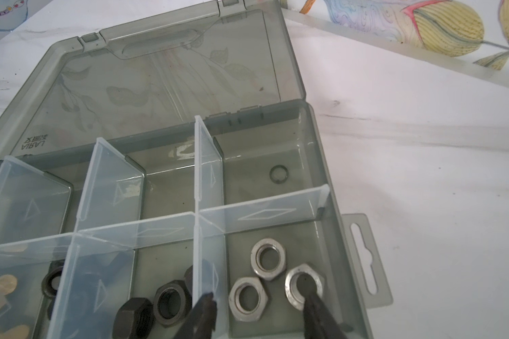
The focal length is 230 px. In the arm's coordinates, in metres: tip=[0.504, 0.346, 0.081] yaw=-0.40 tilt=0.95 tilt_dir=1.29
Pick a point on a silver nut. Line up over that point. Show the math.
Silver nut: at (245, 316)
Where the gripper would land: (267, 303)
Gap right in the image ~ -0.014 m
Gap up in the image ~ -0.006 m
Image right, in the arm's axes = (cos(yaw), sin(yaw)) = (cos(-0.40), sin(-0.40)) = (0.921, -0.389)
Image up, in the arm's axes = (-sin(yaw), cos(yaw)) = (0.389, 0.921)
Move = gap right * image right + gap up * image up = -0.014 * (0.921, -0.389) + (-0.006) * (0.389, 0.921) = (-0.015, 0.000) m
Target = tip + move = (0.504, 0.346) + (-0.015, 0.000) = (0.489, 0.346) m
Distance to move = sqrt((-0.015)**2 + 0.000**2) = 0.015 m
Lined up before moving (within 0.02 m)? 0.015 < 0.02, so yes
